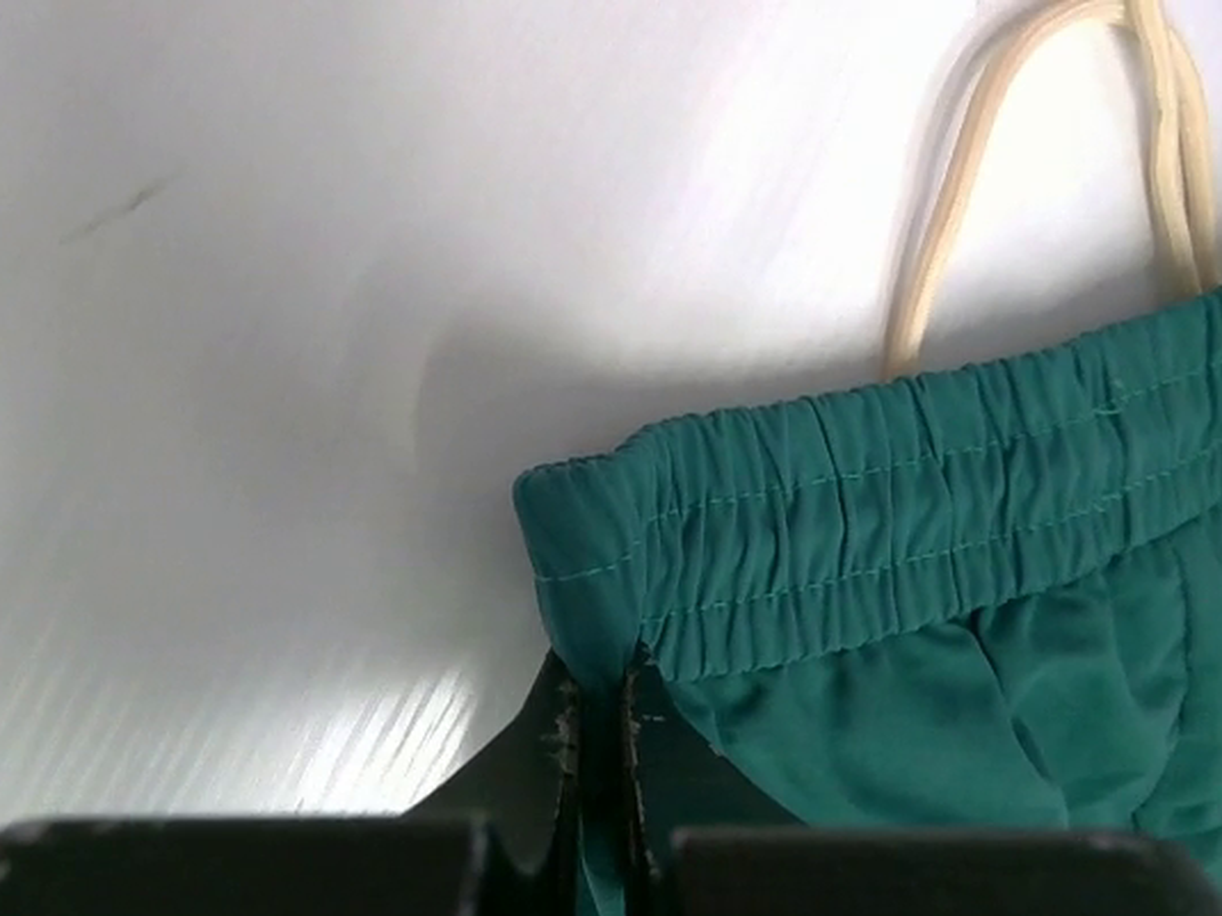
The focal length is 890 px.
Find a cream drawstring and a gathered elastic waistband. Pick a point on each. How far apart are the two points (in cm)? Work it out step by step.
Cream drawstring: at (1182, 172), depth ≈ 19.2 cm
Gathered elastic waistband: at (745, 537), depth ≈ 15.4 cm
Offset across the image ≈ 12.9 cm
Depth offset = 19.2 − 15.4 = 3.8 cm
Straight-line distance = √(offset across the image² + depth offset²) = √(12.9² + 3.8²) = 13.4 cm
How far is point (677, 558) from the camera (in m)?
0.148
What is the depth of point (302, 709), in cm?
14.5
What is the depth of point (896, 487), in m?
0.163
